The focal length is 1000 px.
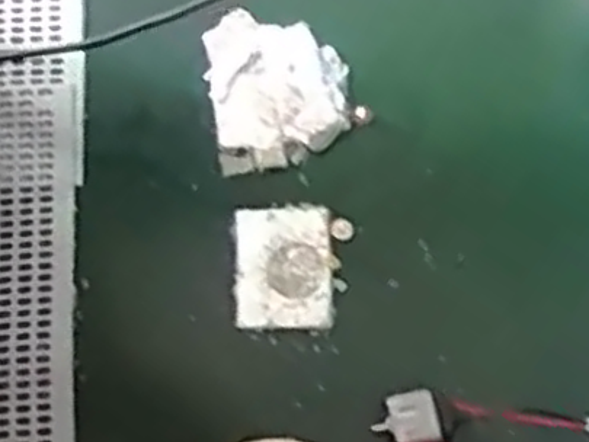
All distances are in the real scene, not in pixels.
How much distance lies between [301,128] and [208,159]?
0.128 ft

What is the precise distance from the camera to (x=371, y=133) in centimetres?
40.4

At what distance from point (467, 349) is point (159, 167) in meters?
0.138

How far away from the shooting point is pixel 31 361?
0.375 m

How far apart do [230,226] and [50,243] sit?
0.071m

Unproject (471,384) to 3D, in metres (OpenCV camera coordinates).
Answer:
(0.065, 0.060, 0.376)

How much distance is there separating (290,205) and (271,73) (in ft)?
0.182

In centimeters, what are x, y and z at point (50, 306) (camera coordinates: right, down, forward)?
(-9.4, 3.3, 38.1)

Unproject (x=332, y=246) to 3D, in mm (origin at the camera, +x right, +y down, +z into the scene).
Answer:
(14, 10, 389)

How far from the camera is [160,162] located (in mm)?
399

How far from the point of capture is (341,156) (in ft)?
1.307

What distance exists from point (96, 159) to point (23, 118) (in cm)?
3.3

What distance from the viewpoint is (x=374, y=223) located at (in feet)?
1.287

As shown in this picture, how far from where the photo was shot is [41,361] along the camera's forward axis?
37.6 centimetres

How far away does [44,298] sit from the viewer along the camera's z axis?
1.250 ft

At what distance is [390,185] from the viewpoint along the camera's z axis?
39.8 cm

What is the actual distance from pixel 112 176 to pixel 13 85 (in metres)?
0.055

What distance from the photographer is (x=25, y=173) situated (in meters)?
0.392
